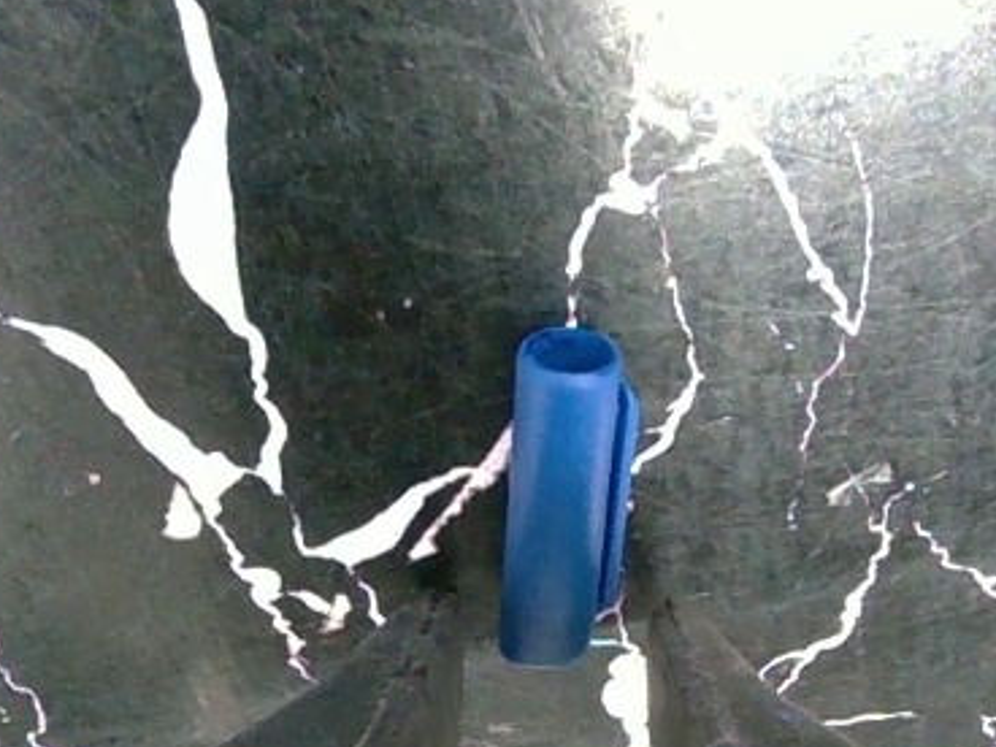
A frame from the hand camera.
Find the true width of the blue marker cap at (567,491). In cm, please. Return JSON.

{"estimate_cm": 1.4}

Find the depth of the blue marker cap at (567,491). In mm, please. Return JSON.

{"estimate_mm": 127}

